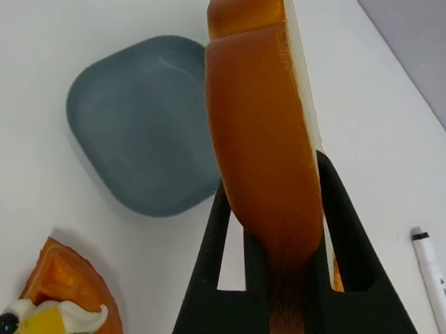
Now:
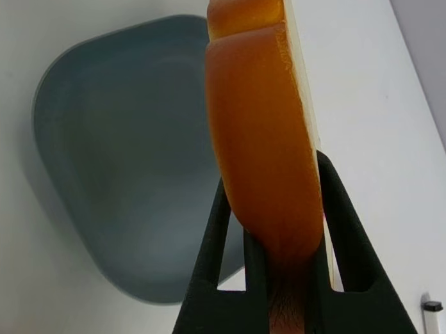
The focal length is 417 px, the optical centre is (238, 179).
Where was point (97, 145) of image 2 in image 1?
[112, 127]
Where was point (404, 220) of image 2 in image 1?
[385, 166]
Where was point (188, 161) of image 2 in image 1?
[177, 133]
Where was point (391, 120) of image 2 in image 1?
[363, 87]
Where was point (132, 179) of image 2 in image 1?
[138, 146]
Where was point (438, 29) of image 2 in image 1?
[391, 5]
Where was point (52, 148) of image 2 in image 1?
[84, 130]
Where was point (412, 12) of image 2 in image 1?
out of view
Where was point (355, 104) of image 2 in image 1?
[323, 79]
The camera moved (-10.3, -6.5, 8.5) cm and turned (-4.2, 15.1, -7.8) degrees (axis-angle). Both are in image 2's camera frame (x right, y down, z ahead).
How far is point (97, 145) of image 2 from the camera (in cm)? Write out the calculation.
In image 1: (112, 127)
Lens distortion: small
Without the rotation = (112, 127) rotated by (4.2, -15.1, 7.8) degrees = (-12, 60)
Parallax in x = -12 - 97 = -109 px
Pixels from centre = -12 - 238 = -250 px
Depth = (focal length · move right - pixels from centre · move ahead) / parallax = (417 · (-10.3) - (-250) · 8.5) / (-109) = (-4295.1 - (-2125)) / (-109) = -2170.1 / (-109) = 19.9 cm
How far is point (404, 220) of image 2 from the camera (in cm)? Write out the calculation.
In image 1: (385, 166)
Lens distortion: small
Without the rotation = (385, 166) rotated by (4.2, -15.1, 7.8) degrees = (272, 149)
Parallax in x = 272 - 404 = -132 px
Pixels from centre = 272 - 238 = 34 px
Depth = (focal length · move right - pixels from centre · move ahead) / parallax = (417 · (-10.3) - 34 · 8.5) / (-132) = (-4295.1 - 289) / (-132) = -4584.1 / (-132) = 34.7 cm
